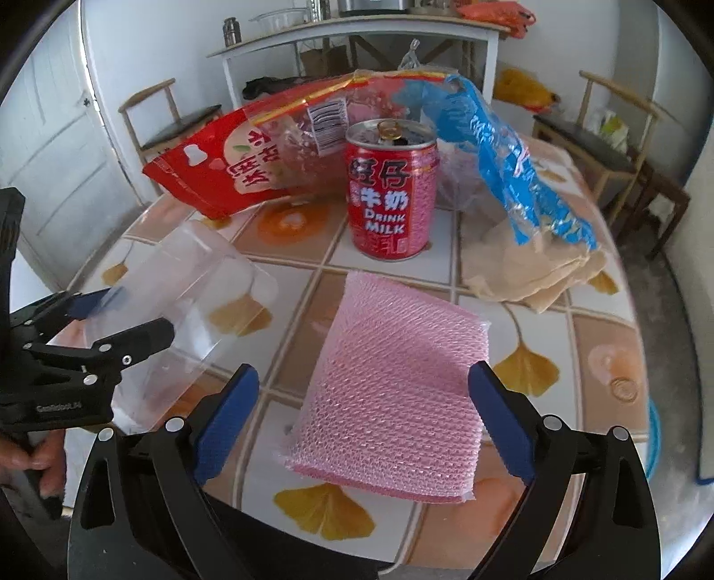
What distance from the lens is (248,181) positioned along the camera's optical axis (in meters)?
0.225

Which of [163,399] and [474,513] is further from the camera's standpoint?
[163,399]

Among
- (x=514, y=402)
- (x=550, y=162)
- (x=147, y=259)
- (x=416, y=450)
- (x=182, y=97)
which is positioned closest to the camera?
(x=514, y=402)

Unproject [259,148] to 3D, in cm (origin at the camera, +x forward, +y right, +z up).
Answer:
(18.9, -8.4, 11.8)

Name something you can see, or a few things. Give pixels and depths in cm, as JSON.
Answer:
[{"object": "red snack bag", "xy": [250, 157], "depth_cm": 19.3}, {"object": "blue wrapper", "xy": [500, 147], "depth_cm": 11.8}, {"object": "red milk can", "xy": [392, 192], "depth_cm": 16.7}]

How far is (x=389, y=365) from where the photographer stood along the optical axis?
0.120 m

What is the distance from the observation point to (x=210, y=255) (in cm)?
21.4

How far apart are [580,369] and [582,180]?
334mm

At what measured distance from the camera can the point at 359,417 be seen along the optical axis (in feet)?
0.346

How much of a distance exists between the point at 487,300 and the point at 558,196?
0.125 metres

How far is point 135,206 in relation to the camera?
4.243ft

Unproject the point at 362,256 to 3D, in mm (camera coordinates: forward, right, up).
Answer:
(205, -2, 28)

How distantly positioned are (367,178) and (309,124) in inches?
2.39

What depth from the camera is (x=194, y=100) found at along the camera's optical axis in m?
1.136

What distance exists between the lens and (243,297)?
0.601 ft

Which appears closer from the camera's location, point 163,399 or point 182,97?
point 163,399

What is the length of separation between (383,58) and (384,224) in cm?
179.6

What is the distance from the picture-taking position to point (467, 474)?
0.298ft
